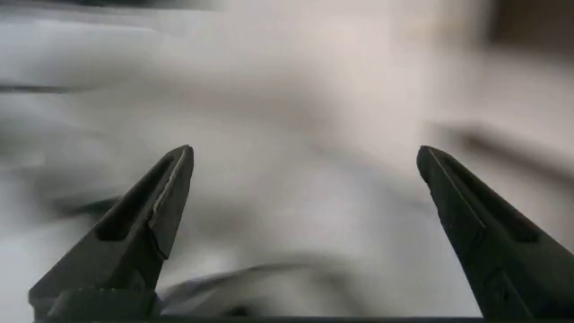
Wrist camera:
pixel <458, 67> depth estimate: 552 mm
